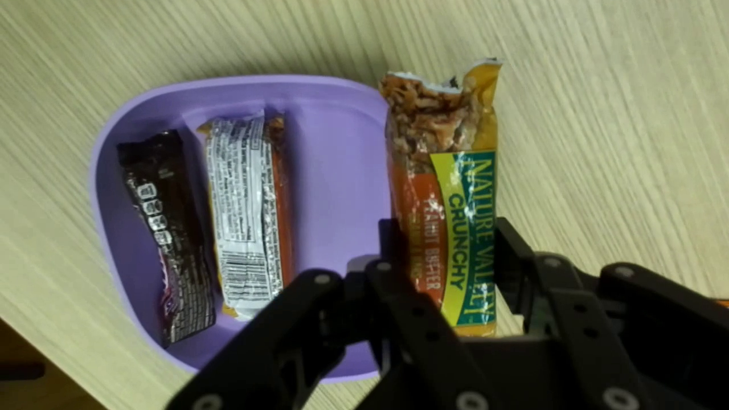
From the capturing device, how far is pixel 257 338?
9.5cm

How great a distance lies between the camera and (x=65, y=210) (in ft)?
0.819

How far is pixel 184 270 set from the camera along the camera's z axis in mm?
224

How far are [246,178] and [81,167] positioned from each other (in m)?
0.110

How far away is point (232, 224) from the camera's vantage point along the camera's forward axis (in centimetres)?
21.6

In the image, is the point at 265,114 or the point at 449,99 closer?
the point at 449,99

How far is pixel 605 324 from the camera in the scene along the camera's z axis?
3.50 inches

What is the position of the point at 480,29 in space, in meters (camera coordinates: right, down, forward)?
(0.056, -0.086, 0.209)

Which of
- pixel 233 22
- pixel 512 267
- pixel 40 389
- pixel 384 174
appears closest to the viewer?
pixel 512 267

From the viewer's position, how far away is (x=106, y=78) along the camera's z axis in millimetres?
220

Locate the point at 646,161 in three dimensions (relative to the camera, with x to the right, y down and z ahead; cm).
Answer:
(15.6, -2.2, 23.3)

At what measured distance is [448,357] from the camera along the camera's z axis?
0.079m

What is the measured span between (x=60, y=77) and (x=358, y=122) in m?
0.159

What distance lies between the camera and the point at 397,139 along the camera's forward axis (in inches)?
5.74

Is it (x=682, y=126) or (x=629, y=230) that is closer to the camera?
(x=682, y=126)

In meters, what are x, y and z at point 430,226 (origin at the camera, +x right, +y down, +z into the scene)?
(0.022, 0.009, 0.147)

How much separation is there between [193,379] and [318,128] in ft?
0.535

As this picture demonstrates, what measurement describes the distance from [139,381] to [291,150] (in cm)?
21.4

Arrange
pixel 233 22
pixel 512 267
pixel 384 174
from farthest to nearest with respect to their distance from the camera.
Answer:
pixel 384 174 > pixel 233 22 > pixel 512 267

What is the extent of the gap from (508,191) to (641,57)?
0.307 ft

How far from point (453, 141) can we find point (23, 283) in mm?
293

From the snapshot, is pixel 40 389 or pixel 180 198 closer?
pixel 180 198

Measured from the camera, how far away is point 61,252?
0.261 meters
